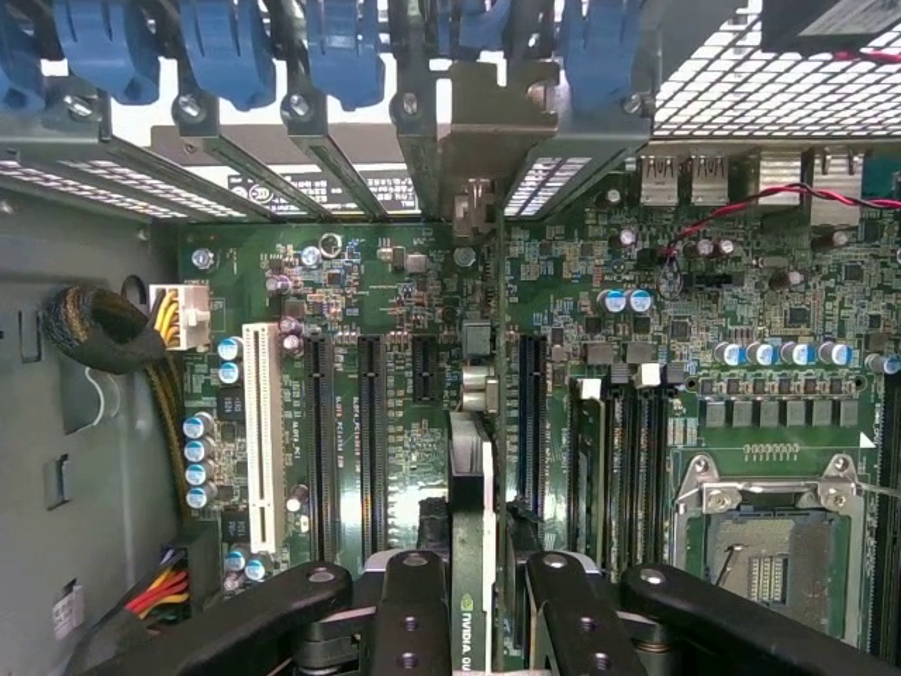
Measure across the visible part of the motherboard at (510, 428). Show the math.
True span ≈ 26.9 cm
Edges: (193, 444), (883, 410)
Span in pixels = sqrt((883 - 193)^2 + (444 - 410)^2) = 691 px
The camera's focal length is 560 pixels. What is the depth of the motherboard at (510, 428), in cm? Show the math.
Depth = focal length * true span / span in pixels = 560 * 26.9 / 691 = 21.8 cm
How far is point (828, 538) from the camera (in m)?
0.219
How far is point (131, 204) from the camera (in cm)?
16.7
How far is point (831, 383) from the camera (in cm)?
21.4
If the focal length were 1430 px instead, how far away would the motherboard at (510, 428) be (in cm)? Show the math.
Depth = focal length * true span / span in pixels = 1430 * 26.9 / 691 = 55.7 cm
